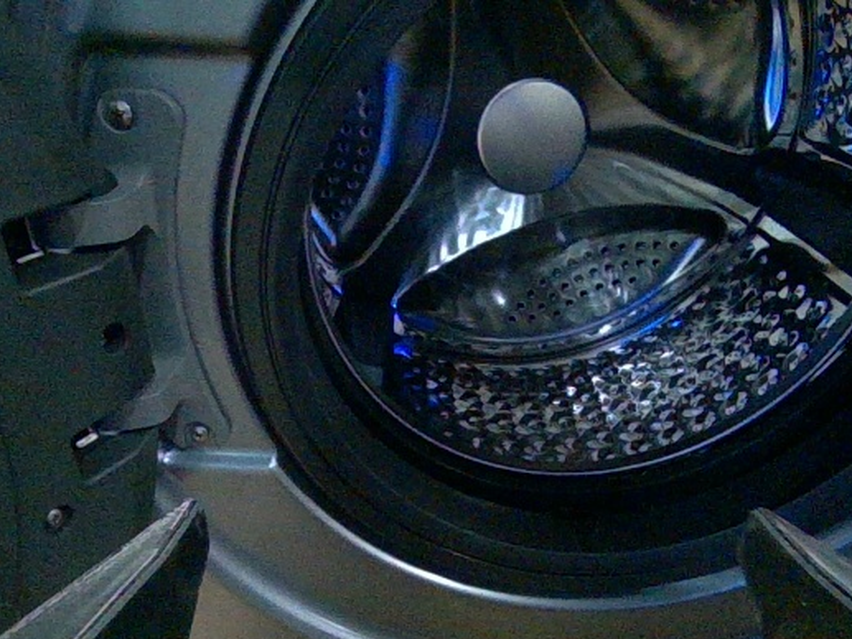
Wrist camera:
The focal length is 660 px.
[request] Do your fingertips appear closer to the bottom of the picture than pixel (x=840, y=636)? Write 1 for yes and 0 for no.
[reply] 0
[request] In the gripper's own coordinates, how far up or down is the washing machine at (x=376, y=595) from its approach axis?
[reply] 0.235 m down
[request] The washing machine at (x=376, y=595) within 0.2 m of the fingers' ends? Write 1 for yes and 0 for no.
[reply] 0
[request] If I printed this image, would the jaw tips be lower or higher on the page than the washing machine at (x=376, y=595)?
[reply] higher
